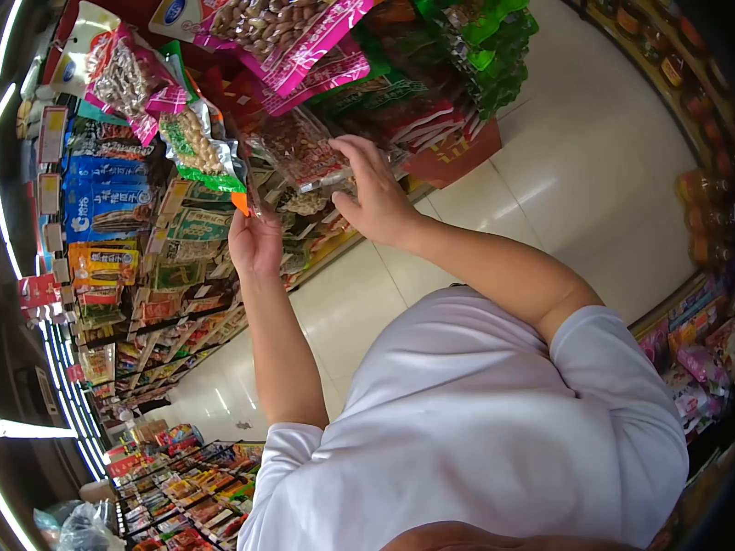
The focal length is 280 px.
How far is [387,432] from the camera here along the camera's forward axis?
239 millimetres

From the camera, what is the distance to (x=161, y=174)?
1.434 feet

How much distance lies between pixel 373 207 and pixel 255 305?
8.61 inches

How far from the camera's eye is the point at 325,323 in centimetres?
198.3

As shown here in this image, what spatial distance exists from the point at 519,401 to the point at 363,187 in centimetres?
28.8

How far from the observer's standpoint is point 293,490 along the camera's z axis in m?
0.204

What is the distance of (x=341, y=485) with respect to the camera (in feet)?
0.639

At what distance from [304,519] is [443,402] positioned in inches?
6.69

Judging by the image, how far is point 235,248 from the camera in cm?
37.9

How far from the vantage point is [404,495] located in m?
0.172

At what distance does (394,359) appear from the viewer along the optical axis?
0.341 metres

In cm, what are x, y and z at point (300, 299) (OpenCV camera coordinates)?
(-48.3, 17.3, 201.7)

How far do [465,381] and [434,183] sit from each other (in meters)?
1.208

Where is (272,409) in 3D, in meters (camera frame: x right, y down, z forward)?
(-0.137, 0.200, 0.369)

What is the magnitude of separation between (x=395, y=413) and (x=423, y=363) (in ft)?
0.240

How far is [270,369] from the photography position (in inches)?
14.67

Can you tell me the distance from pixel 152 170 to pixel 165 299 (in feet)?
2.146

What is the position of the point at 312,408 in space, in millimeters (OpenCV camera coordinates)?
(-79, 198, 380)
